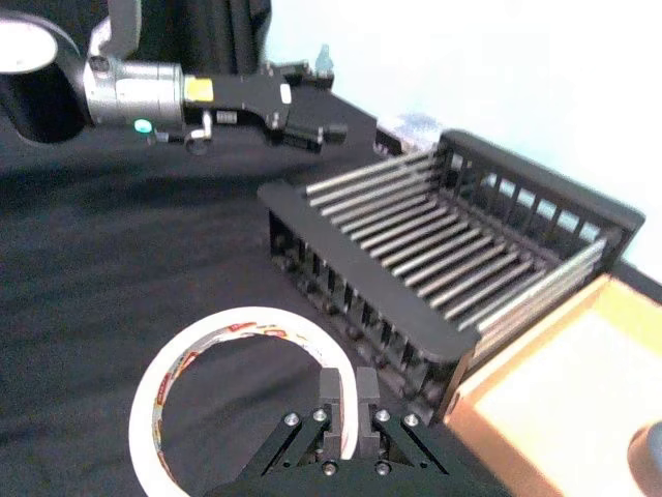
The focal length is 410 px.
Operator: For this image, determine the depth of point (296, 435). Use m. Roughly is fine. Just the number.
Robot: 0.15
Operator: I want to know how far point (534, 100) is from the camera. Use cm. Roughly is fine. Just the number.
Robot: 47
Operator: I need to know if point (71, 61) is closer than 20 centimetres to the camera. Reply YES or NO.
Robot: NO.
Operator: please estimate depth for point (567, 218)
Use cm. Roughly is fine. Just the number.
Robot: 47
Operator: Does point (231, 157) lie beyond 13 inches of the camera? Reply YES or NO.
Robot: YES.
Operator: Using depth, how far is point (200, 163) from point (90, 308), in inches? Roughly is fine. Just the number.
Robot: 11
